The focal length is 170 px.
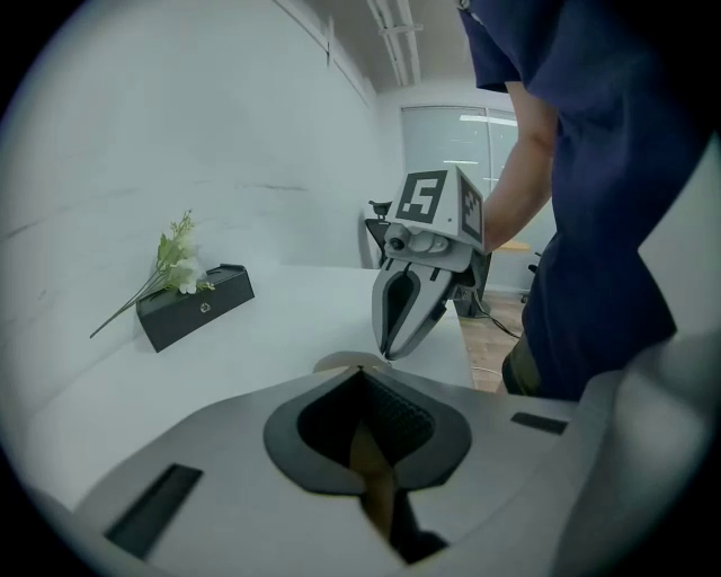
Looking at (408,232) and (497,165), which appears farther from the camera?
(497,165)

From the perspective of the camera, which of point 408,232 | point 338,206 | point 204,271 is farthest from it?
point 338,206

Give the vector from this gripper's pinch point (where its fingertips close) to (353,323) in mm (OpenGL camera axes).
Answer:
(-19, -10, -172)

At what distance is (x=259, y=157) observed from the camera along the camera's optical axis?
1.533 feet

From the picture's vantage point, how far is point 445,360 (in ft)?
0.621

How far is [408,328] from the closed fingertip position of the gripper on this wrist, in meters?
0.060

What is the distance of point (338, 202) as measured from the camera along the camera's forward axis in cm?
103.9

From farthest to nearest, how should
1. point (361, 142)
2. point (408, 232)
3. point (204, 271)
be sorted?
1. point (361, 142)
2. point (204, 271)
3. point (408, 232)

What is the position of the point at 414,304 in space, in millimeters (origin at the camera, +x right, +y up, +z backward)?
(52, -18, -159)

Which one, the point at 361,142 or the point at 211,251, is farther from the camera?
the point at 361,142

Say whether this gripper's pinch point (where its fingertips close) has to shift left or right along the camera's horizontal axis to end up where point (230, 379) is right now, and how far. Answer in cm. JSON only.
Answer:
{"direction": "left", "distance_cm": 17.4}

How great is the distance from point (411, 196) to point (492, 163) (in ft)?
8.364

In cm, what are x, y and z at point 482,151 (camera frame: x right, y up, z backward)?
(152.8, 168.2, -150.6)

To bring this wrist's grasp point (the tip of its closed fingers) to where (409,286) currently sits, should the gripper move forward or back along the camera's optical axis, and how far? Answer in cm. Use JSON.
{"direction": "forward", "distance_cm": 8.7}

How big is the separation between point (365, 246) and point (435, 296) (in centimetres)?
148.6

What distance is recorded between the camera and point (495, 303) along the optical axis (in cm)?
180.2

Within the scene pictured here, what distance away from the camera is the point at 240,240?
18.62 inches

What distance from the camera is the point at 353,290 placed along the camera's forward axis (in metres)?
0.401

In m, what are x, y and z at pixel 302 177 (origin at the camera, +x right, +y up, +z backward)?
(-0.270, 0.512, -0.698)

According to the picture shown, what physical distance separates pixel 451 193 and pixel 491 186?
2.481 metres

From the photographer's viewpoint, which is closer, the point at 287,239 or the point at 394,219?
the point at 394,219

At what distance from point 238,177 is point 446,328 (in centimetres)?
68.5

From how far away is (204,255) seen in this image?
0.367 m

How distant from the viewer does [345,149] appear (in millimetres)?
1017

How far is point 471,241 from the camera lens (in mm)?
131

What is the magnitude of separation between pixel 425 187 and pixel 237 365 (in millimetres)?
312

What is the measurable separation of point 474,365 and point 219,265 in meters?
1.586
